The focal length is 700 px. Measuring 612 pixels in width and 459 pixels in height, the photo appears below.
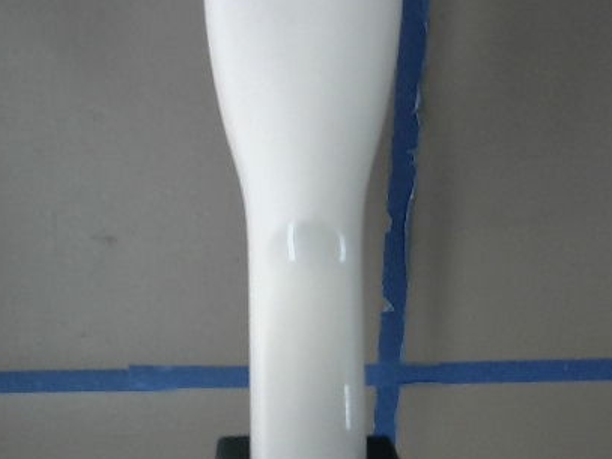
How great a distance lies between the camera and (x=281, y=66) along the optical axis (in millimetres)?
135

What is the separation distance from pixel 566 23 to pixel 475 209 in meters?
0.072

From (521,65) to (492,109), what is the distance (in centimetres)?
1.8

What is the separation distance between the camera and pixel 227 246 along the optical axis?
0.849ft

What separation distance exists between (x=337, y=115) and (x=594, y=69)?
0.154 metres

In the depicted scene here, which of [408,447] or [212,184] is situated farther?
[408,447]

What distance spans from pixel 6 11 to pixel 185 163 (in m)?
0.079

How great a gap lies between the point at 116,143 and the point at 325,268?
5.21 inches

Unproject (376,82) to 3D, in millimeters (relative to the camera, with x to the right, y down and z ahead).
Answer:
(14, -30, 143)

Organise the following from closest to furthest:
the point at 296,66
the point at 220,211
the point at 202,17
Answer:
the point at 296,66 → the point at 202,17 → the point at 220,211

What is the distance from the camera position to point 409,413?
0.286m

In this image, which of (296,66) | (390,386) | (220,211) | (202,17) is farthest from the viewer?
(390,386)

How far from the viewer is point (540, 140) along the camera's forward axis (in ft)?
0.849

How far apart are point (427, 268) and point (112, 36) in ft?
0.469

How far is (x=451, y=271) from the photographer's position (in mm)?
270

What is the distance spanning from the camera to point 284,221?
13.9 cm

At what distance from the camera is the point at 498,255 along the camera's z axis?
270 millimetres

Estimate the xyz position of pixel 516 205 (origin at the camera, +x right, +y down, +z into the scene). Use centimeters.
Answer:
(7.8, -0.9, 26.5)

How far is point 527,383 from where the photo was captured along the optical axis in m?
0.288

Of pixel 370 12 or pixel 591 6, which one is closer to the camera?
pixel 370 12

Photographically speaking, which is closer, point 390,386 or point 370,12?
point 370,12

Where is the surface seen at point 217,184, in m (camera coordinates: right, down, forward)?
(-0.032, -0.016, 0.252)

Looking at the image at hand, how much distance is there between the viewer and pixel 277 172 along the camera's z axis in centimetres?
13.9
